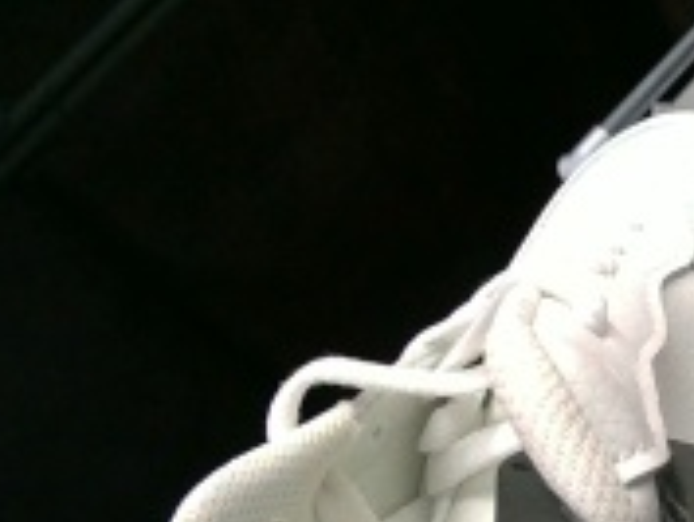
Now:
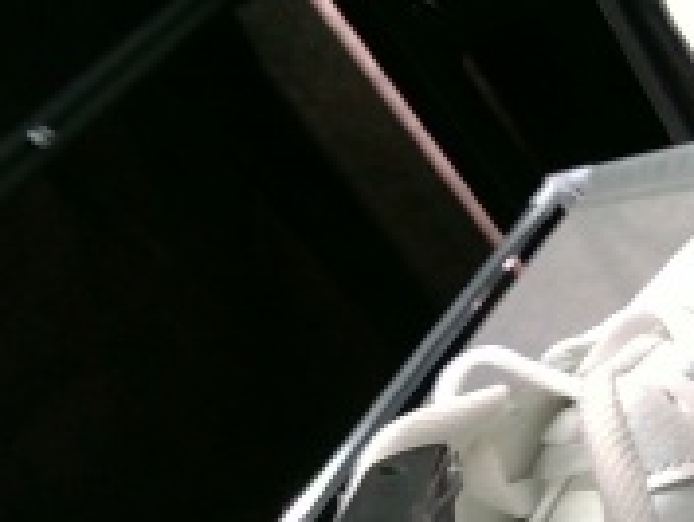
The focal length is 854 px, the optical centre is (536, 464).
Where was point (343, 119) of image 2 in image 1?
out of view
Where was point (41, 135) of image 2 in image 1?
out of view
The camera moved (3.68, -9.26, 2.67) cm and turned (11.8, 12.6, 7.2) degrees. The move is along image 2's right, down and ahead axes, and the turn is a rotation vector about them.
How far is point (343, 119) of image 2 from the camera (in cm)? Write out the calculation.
Match in image 1: out of view, so can't triangulate
Depth by eye: about 133.0 cm
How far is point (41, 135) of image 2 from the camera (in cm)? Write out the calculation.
Match in image 1: out of view, so can't triangulate
Depth by eye: about 100.6 cm
